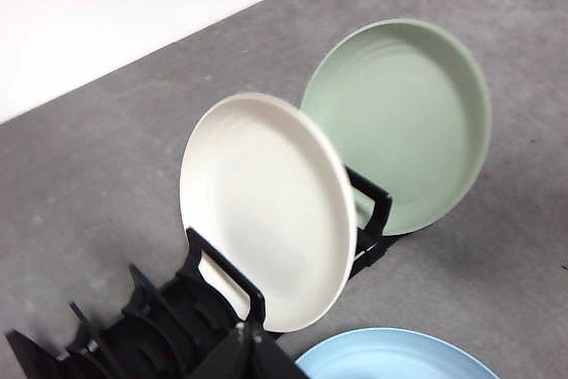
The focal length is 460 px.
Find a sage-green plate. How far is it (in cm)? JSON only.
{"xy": [396, 96], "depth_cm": 45.5}
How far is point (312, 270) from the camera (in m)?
0.377
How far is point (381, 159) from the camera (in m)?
0.466
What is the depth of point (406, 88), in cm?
45.0
